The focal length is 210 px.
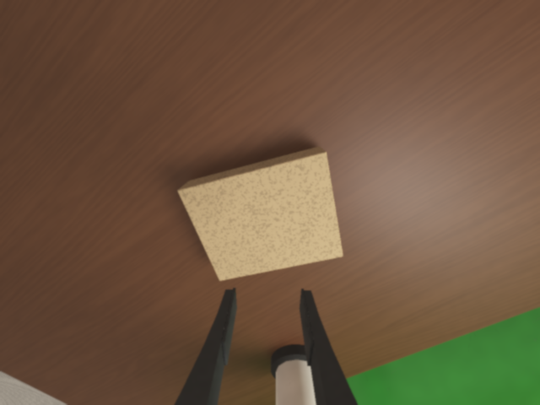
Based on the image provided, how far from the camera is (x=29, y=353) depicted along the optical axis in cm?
39.4

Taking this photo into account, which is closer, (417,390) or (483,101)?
(483,101)

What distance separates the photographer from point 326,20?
190 millimetres

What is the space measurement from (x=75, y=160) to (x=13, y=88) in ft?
0.274

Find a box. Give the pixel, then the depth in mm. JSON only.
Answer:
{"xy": [266, 214], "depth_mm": 229}

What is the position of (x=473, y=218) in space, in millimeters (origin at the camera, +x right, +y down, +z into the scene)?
(255, 20, 264)

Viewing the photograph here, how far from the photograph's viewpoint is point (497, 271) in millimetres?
296

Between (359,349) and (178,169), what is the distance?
1.365 ft

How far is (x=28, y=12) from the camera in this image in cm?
19.2

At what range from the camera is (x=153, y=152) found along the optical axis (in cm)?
24.0

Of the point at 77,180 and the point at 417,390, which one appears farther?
the point at 417,390

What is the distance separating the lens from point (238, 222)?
234mm

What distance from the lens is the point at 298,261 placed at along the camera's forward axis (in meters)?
0.254

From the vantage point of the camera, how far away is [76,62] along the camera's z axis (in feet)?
0.678

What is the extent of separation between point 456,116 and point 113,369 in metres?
0.673

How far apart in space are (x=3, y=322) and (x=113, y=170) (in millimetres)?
381

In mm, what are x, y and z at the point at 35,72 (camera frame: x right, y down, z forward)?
(-234, -130, 211)

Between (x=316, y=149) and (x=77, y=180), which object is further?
(x=77, y=180)
